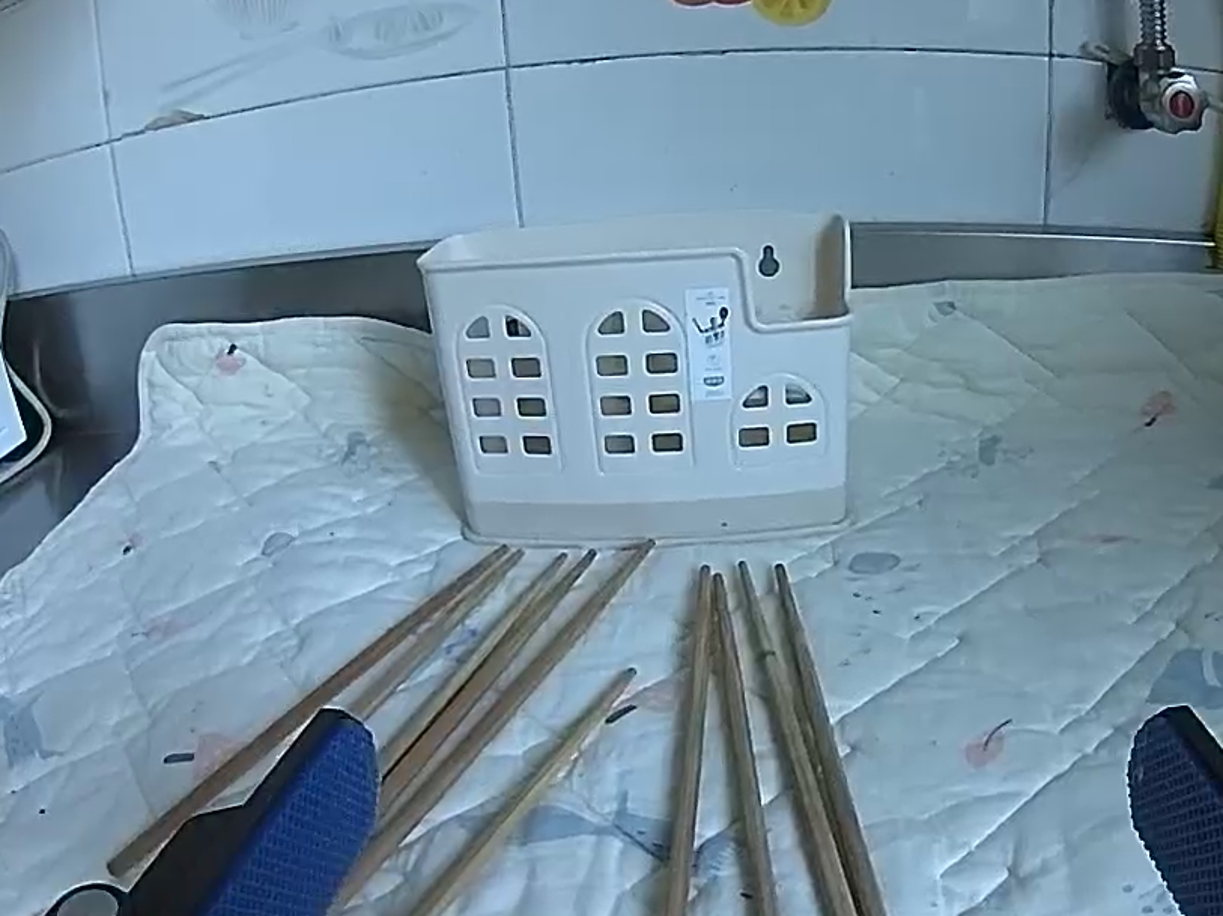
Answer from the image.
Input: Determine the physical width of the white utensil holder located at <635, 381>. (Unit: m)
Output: 0.187 m or so.
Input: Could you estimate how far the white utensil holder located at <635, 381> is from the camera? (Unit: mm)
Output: That's 409 mm.
